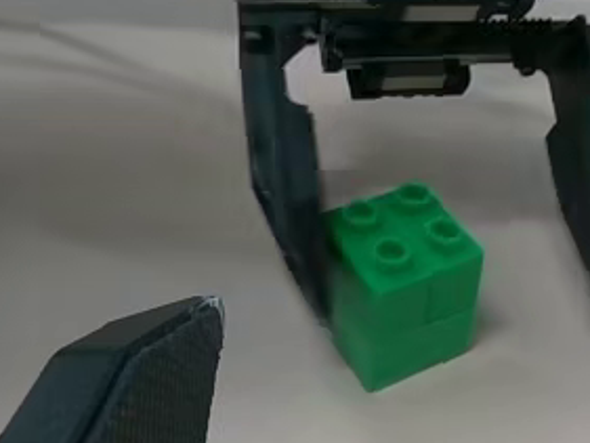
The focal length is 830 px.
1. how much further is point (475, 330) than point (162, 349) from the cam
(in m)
0.144
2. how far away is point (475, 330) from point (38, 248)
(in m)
0.126
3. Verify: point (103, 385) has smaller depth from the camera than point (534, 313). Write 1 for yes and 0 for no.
1
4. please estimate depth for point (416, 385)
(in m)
0.217
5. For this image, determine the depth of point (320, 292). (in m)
0.215
